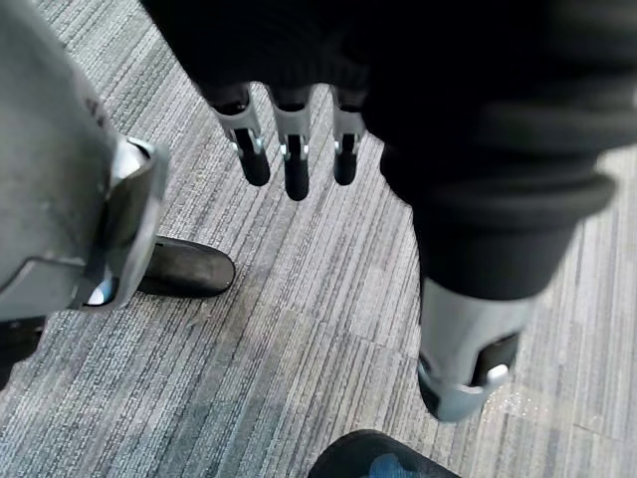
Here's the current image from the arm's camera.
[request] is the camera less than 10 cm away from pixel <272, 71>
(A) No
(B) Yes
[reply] B
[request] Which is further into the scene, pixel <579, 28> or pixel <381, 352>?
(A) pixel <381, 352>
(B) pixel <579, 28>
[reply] A
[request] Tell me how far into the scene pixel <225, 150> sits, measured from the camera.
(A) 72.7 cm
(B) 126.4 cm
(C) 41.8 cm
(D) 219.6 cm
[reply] C
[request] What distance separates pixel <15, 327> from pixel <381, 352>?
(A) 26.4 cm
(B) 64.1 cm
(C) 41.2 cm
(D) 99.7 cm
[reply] C
